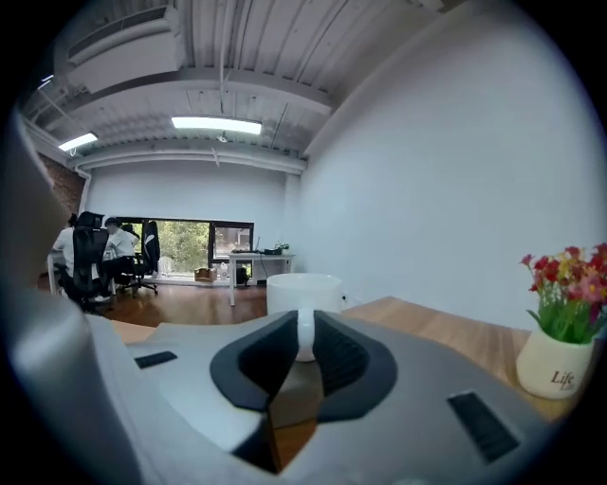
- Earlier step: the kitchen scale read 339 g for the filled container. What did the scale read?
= 339 g
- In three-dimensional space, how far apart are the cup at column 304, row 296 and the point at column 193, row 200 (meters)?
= 3.36
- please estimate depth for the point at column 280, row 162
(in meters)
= 2.43
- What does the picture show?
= A fisheye view from a gripper shows a white cup at its jaws, a pot of flowers on a wooden table, and an office with people seated in the background.
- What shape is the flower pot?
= It is rounded, with an open top.
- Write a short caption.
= A gripper reaches for a white cup in a bright office.
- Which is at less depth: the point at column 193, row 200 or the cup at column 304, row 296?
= cup at column 304, row 296
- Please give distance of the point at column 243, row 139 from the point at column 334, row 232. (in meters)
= 2.55
